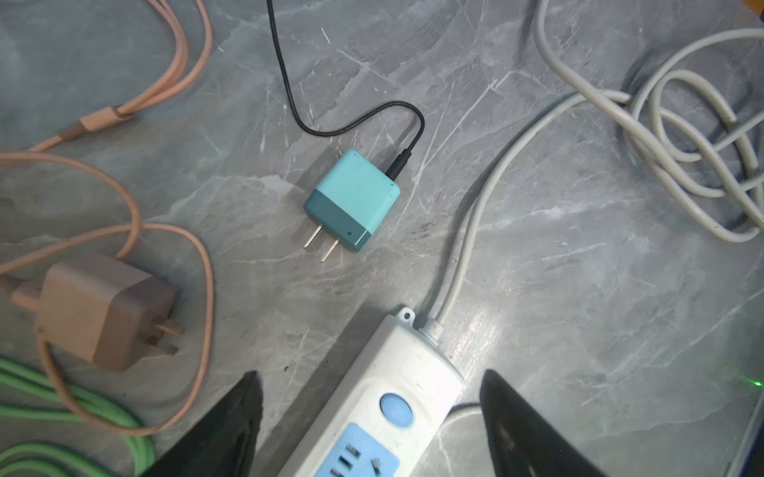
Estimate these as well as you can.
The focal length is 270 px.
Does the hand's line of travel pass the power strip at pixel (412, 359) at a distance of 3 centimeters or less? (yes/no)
no
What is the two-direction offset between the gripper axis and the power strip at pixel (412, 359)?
The in-plane displacement from the gripper axis to the power strip at pixel (412, 359) amounts to 2.1 centimeters to the right and 3.5 centimeters down.
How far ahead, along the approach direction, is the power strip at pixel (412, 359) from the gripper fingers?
Measured along the approach axis, the fingertips are short of the power strip at pixel (412, 359) by 3.9 centimeters.
